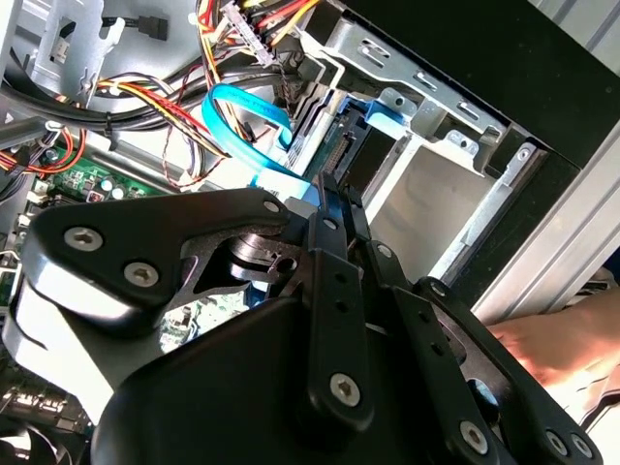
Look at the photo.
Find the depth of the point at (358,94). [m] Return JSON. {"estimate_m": 0.164}
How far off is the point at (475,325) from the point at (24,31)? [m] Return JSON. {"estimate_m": 0.319}
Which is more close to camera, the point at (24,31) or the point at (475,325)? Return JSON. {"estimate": "point at (475,325)"}
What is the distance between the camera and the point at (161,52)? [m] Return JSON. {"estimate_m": 0.274}
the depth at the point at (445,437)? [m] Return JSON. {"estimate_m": 0.064}
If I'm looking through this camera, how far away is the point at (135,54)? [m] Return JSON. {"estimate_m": 0.272}
